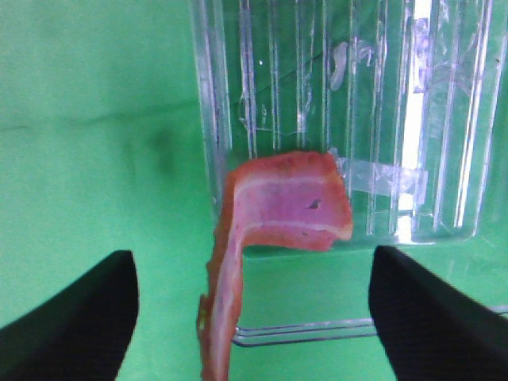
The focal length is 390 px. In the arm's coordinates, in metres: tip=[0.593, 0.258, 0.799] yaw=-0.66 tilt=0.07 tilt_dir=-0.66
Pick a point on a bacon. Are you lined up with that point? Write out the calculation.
Bacon: pixel (284, 200)
Spot straight below the gripper: (242, 206)
Offset right in the image ~ 0.020 m
Offset up in the image ~ -0.001 m
Image right, in the arm's axes = (cos(yaw), sin(yaw)) = (cos(-0.66), sin(-0.66)) = (0.790, -0.613)
Image up, in the arm's axes = (-sin(yaw), cos(yaw)) = (0.613, 0.790)
Move = offset right * image right + offset up * image up = 0.020 * (0.790, -0.613) + (-0.001) * (0.613, 0.790) = (0.015, -0.013) m
Goal = tip + move = (0.593, 0.258) + (0.015, -0.013) = (0.608, 0.245) m
Distance to move = sqrt(0.015**2 + (-0.013)**2) = 0.01985 m
Lined up (within 0.02 m)? 0.01985 < 0.02, so yes
